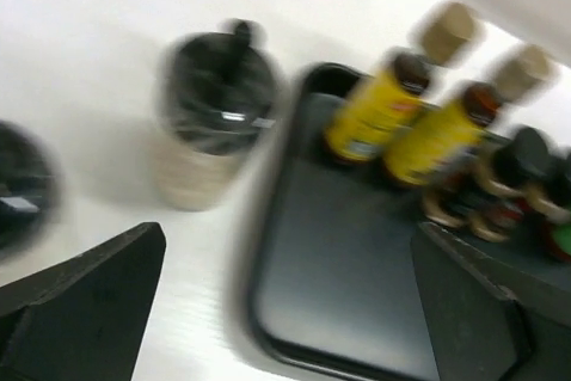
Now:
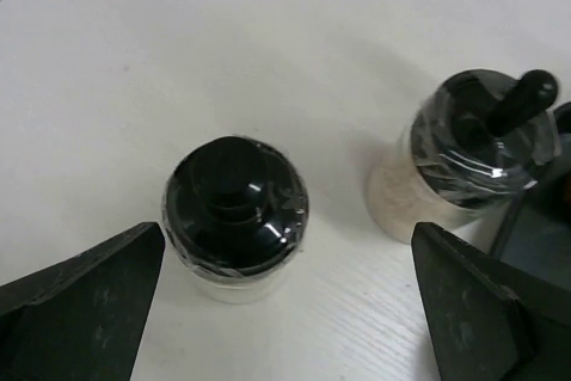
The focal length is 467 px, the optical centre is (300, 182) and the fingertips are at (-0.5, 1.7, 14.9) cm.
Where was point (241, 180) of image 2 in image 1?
out of view
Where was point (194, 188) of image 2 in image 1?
out of view
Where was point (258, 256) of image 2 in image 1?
out of view
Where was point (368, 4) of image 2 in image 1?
out of view
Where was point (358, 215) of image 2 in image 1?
[140, 193]
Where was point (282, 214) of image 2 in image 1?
[16, 182]
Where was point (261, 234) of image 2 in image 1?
out of view
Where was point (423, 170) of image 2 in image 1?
[176, 128]
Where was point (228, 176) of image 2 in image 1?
out of view
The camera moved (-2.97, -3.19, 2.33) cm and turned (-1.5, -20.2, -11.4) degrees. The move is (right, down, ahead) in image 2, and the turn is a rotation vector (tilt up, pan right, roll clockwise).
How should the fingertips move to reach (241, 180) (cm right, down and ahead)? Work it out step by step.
Match in image 1: out of view, so can't triangulate
Depth ≈ 15.2 cm
Right of the camera = (x − centre x) × depth ÷ focal length = (241 − 300) × 15.2 ÷ 467 = -1.9 cm
Down from the camera = (y − centre y) × depth ÷ focal length = (180 − 182) × 15.2 ÷ 467 = -0.1 cm
From the fingertips = (right, down, depth) − fingertips = (-1.9, -0.1, 15.2) − (-0.5, 1.7, 14.9) = (-1.4, -1.8, 0.3) cm
If I closed now, would that point be between the fingertips? maybe
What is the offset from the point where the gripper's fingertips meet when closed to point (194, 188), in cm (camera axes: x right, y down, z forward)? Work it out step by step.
Match in image 1: out of view, so can't triangulate
Depth ≈ 15.7 cm
Right of the camera = (x − centre x) × depth ÷ focal length = (194 − 300) × 15.7 ÷ 467 = -3.6 cm
Down from the camera = (y − centre y) × depth ÷ focal length = (188 − 182) × 15.7 ÷ 467 = 0.2 cm
From the fingertips = (right, down, depth) − fingertips = (-3.6, 0.2, 15.7) − (-0.5, 1.7, 14.9) = (-3.1, -1.5, 0.8) cm
If I closed now, would that point be between the fingertips? no
